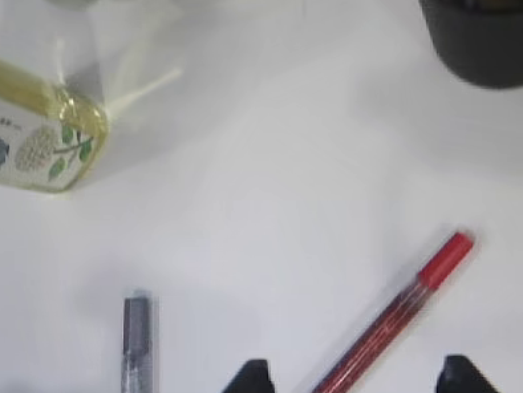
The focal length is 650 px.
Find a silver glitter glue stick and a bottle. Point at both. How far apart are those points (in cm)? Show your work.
Silver glitter glue stick: pixel (136, 385), depth ≈ 36.7 cm
Bottle: pixel (9, 132), depth ≈ 32.6 cm
Gap in the image plane ≈ 14.4 cm
Depth gap = 36.7 − 32.6 = 4.1 cm
Distance = √(gap in the image plane² + depth gap²) = √(14.4² + 4.1²) = 15.0 cm
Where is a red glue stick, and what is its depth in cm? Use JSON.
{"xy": [388, 328], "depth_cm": 33.5}
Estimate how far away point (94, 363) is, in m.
0.39
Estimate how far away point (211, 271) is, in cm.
37.2
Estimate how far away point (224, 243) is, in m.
0.37
